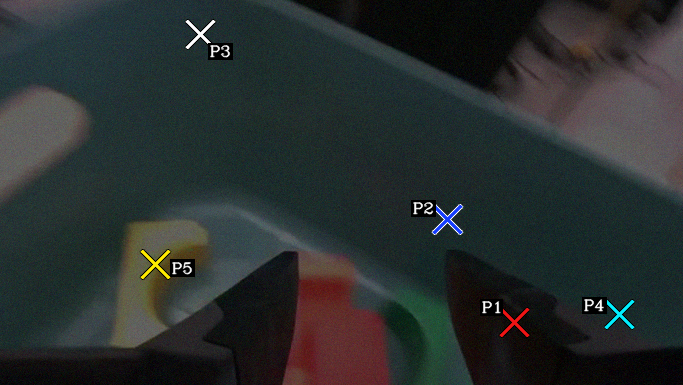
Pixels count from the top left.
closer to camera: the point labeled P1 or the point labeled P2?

the point labeled P1

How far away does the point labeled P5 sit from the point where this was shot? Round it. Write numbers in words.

eighteen centimetres

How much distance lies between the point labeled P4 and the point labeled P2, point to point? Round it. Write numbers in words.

eight centimetres

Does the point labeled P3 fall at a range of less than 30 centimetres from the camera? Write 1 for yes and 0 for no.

1

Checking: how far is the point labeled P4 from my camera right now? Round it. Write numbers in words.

sixteen centimetres

